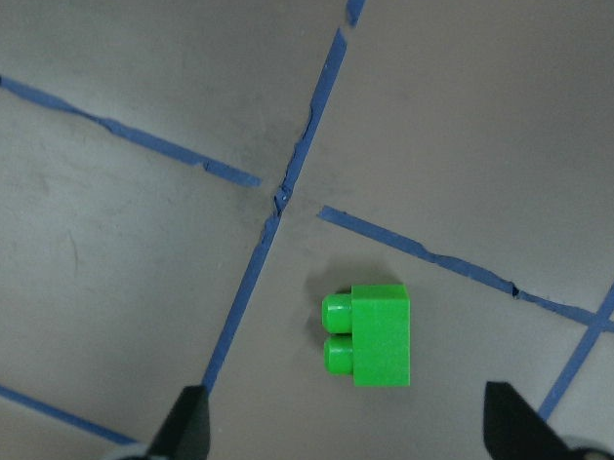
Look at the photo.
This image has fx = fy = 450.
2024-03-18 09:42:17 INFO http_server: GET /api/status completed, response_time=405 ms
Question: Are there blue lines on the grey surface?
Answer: Yes, there are.

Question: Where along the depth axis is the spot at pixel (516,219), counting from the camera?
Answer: Approx. 0.299 m

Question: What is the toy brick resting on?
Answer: The toy brick is resting on a grey surface marked with blue lines.

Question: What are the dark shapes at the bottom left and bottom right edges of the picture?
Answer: They look like the dark fingers of the robot's gripper.

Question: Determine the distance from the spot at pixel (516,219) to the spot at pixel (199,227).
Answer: Approx. 0.218 m

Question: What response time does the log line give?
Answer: The log line gives a response time of 405 ms.

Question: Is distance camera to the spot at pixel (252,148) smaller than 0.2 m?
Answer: No

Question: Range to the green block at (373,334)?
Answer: Approx. 0.292 m

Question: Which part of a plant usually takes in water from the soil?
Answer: The roots usually take in water from the soil.

